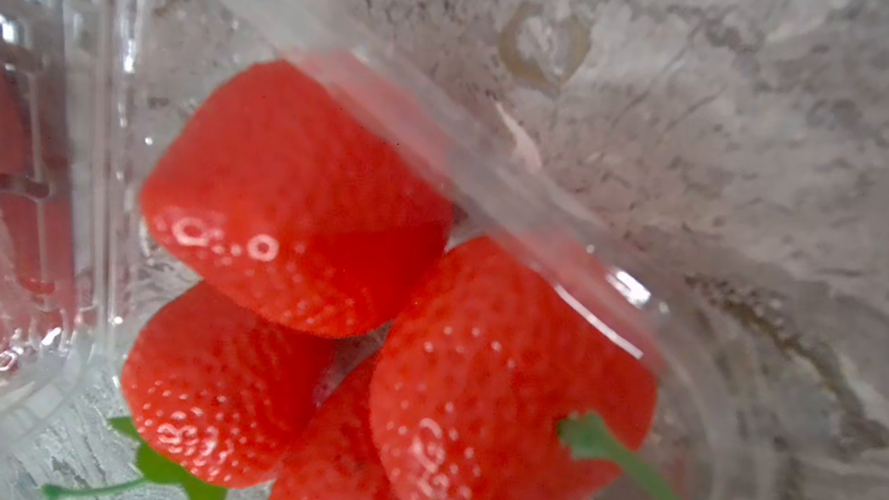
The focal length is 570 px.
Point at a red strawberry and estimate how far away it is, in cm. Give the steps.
Position in the image: (495, 360)
Edge pixels: (393, 326), (589, 497)
Size in pixels = √((589 - 393)² + (497 - 326)²) = 260 px
Real size ≈ 3.7 cm
Distance = focal length · real size / size in pixels = 570 · 3.7 / 260 = 8.1 cm
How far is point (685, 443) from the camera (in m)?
0.094
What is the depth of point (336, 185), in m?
0.081
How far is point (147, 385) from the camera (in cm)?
9.8
